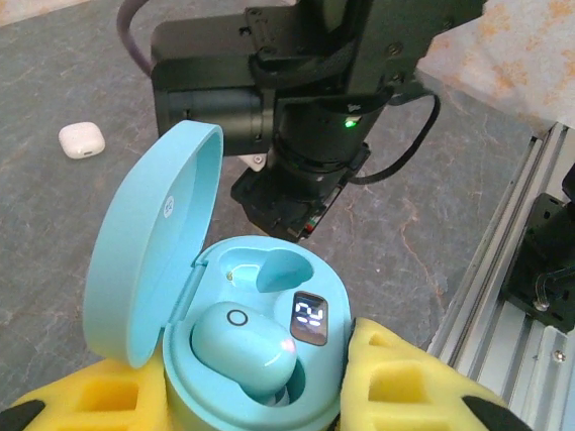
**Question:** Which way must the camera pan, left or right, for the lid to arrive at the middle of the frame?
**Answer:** left

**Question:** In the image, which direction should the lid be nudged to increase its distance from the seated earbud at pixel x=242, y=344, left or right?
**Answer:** left

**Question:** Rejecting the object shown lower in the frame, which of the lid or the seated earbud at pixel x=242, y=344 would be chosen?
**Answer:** the lid

